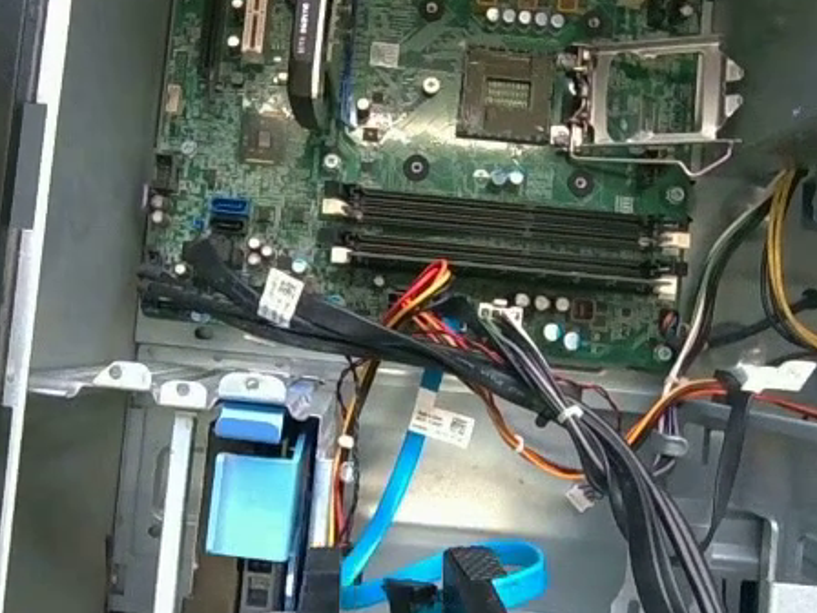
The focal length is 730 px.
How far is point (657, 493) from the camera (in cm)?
25.1
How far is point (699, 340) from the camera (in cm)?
31.9
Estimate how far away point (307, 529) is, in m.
0.197
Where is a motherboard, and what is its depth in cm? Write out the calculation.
Pixel: (396, 24)
Opposite edges: (167, 57), (696, 123)
Size in pixels = sqrt((696 - 167)^2 + (123 - 57)^2) = 533 px
True size: about 24.1 cm
Distance = focal length * true size / size in pixels = 730 * 24.1 / 533 = 33.0 cm
